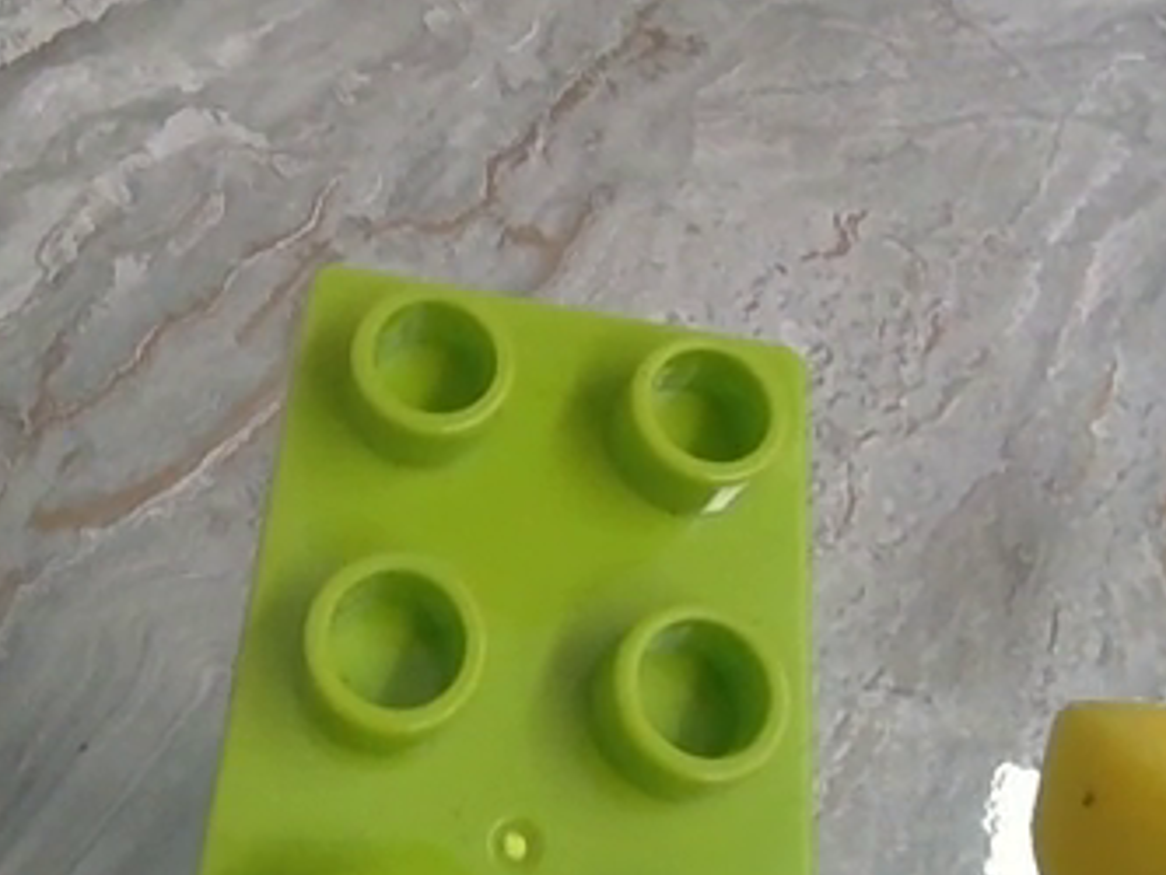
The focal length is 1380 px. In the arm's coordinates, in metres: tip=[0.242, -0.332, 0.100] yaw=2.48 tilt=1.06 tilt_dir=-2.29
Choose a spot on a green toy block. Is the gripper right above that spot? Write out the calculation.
Green toy block: at (505, 873)
Where the gripper would land: (435, 781)
Gap right in the picture ≈ 0.001 m
Gap up in the picture ≈ -0.011 m
Picture right, in the arm's axes = (cos(yaw), sin(yaw)) = (cos(2.48), sin(2.48)) = (-0.789, 0.614)
Picture up, in the arm's axes = (-sin(yaw), cos(yaw)) = (-0.614, -0.789)
Move = gap right * picture right + gap up * picture up = 0.001 * (-0.789, 0.614) + (-0.011) * (-0.614, -0.789) = (0.006, 0.009) m
Goal = tip + move = (0.242, -0.332) + (0.006, 0.009) = (0.248, -0.323) m
Length of the move = sqrt(0.006^2 + 0.009^2) = 0.011 m
Lined up (within 0.02 m)? 0.011 < 0.02, so yes
